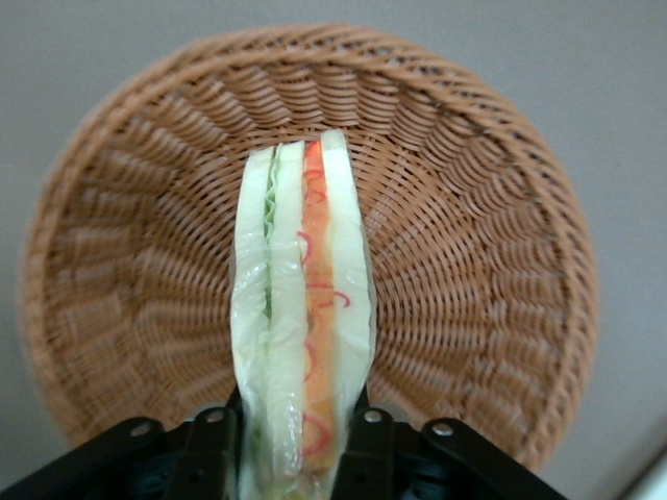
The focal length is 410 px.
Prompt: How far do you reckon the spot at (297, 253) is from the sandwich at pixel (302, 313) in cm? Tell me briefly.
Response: Close to 2.2 cm.

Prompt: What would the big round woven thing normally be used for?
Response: Holding or serving items

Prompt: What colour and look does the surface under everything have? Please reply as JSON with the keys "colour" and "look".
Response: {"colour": "grey", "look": "plain and smooth"}

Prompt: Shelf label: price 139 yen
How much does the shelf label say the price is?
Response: The shelf label gives a price of 139 yen.

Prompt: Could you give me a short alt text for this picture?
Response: Gripper holding a wrapped sandwich over a wicker basket

